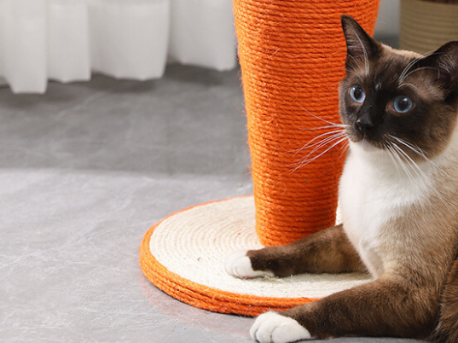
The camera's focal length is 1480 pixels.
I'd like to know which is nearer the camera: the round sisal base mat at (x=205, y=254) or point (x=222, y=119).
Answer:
the round sisal base mat at (x=205, y=254)
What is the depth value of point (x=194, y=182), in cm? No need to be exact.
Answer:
around 178 cm
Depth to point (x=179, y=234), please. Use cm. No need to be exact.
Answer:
around 159 cm
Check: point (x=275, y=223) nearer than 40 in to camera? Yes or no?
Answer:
no
